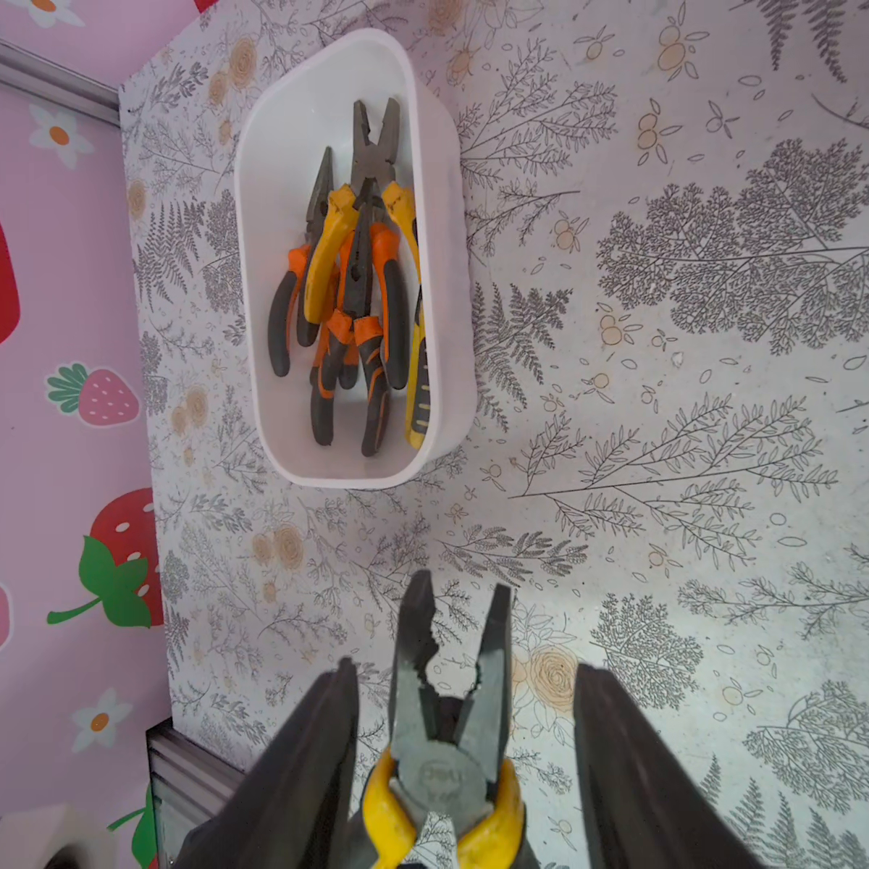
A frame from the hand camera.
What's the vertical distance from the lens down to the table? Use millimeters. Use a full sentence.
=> The camera is 283 millimetres above the table.
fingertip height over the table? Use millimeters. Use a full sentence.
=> The fingertips are 207 millimetres off the table.
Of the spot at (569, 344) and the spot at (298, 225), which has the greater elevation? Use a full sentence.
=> The one that's higher is the spot at (298, 225).
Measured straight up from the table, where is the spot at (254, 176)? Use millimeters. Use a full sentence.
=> Measured up from the table, the spot at (254, 176) is at 60 millimetres.
